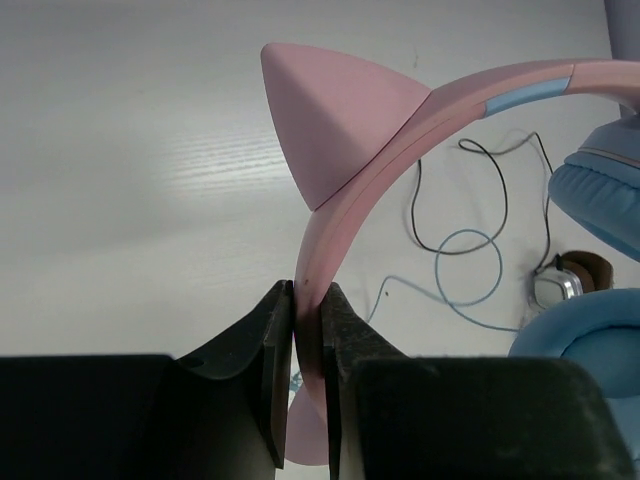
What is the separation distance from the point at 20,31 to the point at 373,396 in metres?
0.432

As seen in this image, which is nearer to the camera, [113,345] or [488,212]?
[113,345]

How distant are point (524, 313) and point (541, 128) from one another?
287 mm

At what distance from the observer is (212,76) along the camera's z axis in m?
0.390

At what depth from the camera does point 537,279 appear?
562 mm

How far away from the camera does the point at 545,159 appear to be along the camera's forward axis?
605 millimetres

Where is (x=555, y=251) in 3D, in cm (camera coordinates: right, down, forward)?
(36.4, 0.9, 60.8)

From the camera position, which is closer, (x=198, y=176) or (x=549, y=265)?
(x=198, y=176)

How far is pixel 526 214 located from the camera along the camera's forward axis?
1.910 ft

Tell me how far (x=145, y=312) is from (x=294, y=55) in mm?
310

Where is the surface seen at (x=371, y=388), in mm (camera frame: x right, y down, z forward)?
(4, 12, 33)

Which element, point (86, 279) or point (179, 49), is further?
point (179, 49)

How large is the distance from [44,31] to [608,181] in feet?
1.380

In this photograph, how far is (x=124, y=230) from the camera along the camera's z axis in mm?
352

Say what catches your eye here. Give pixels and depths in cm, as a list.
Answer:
- pink headband (450, 100): 10.6 cm

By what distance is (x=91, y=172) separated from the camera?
342 mm

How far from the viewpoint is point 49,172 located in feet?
1.077

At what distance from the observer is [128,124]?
0.356 metres
